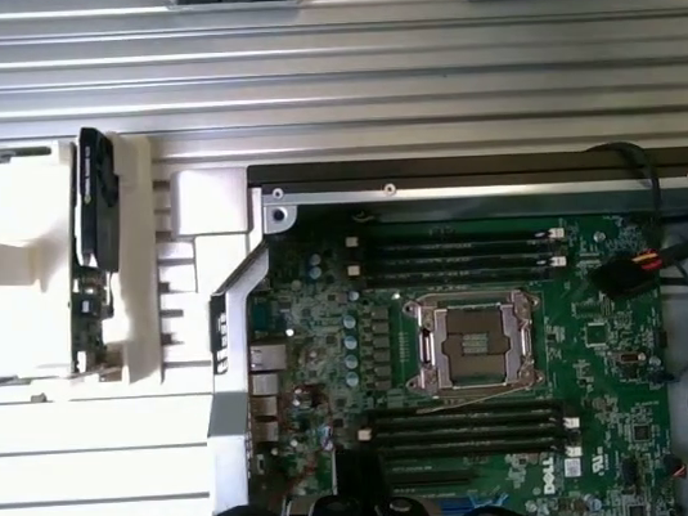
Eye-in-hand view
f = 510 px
How long would a straight line from the spot at column 49, row 102 to the spot at column 26, row 493 be?
a. 87 mm
b. 306 mm
c. 163 mm
b
How far off is the spot at column 50, row 290 from whoever took this picture?
a. 372 mm
b. 212 mm
a
What's the depth of the spot at column 86, row 50 in this frame?
a. 396 mm
b. 93 mm
c. 45 mm
d. 192 mm
a
camera to the ribbed silver aluminium table at column 423, row 75 distance pls
a. 414 mm
b. 876 mm
a
In this picture, how far from the camera is the spot at column 307, row 355?
a. 228 mm
b. 980 mm
c. 371 mm
d. 603 mm
c
the depth at the spot at column 26, row 493?
a. 368 mm
b. 1253 mm
c. 833 mm
d. 553 mm
a
